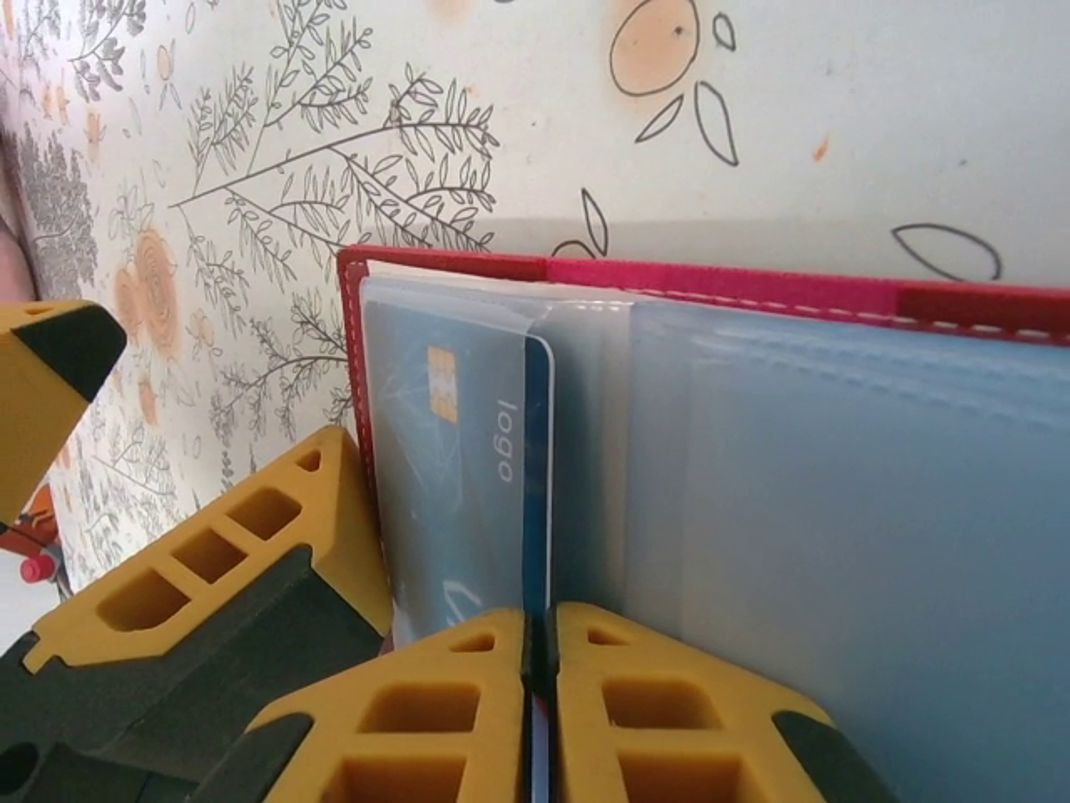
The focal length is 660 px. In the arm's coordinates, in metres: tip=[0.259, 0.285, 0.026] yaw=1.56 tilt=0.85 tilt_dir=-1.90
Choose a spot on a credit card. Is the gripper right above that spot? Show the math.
Credit card: pixel (460, 485)
Spot straight below the gripper: (600, 608)
Error right in the image ≈ -0.021 m
Error up in the image ≈ 0.017 m
Image right, in the arm's axes = (cos(yaw), sin(yaw)) = (cos(1.56), sin(1.56)) = (0.011, 1.000)
Image up, in the arm's axes = (-sin(yaw), cos(yaw)) = (-1.000, 0.011)
Move = error right × image right + error up × image up = -0.021 × (0.011, 1.000) + 0.017 × (-1.000, 0.011) = (-0.017, -0.021) m
Goal = tip + move = (0.259, 0.285) + (-0.017, -0.021) = (0.242, 0.264) m
Distance to move = √((-0.017)² + (-0.021)²) = 0.027 m
Lined up (within 0.02 m)? 0.027 ≥ 0.02, so no
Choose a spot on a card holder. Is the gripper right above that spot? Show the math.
Card holder: pixel (719, 283)
Spot straight below the gripper: (600, 608)
Error right in the image ≈ 0.020 m
Error up in the image ≈ 0.050 m
Image right, in the arm's axes = (cos(yaw), sin(yaw)) = (cos(1.56), sin(1.56)) = (0.011, 1.000)
Image up, in the arm's axes = (-sin(yaw), cos(yaw)) = (-1.000, 0.011)
Move = error right × image right + error up × image up = 0.020 × (0.011, 1.000) + 0.050 × (-1.000, 0.011) = (-0.050, 0.021) m
Goal = tip + move = (0.259, 0.285) + (-0.050, 0.021) = (0.209, 0.306) m
Distance to move = √((-0.050)² + 0.021²) = 0.054 m
Lined up (within 0.02 m)? 0.054 ≥ 0.02, so no
